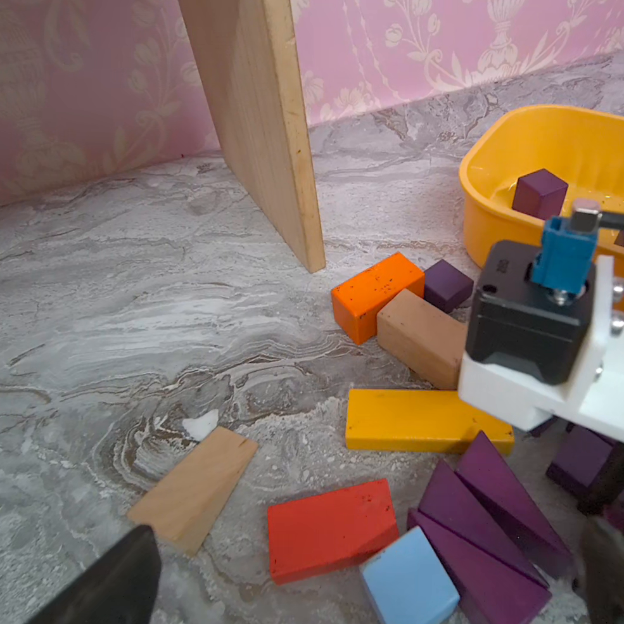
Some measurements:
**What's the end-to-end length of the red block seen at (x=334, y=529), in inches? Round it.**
Approximately 2 in

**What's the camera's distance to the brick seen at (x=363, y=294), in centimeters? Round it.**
Approximately 28 cm

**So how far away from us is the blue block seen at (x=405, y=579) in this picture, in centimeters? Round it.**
Approximately 17 cm

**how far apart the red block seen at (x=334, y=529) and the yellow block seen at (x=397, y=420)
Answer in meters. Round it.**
Approximately 0.06 m

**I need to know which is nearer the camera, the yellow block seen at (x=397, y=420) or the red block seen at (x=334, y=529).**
The red block

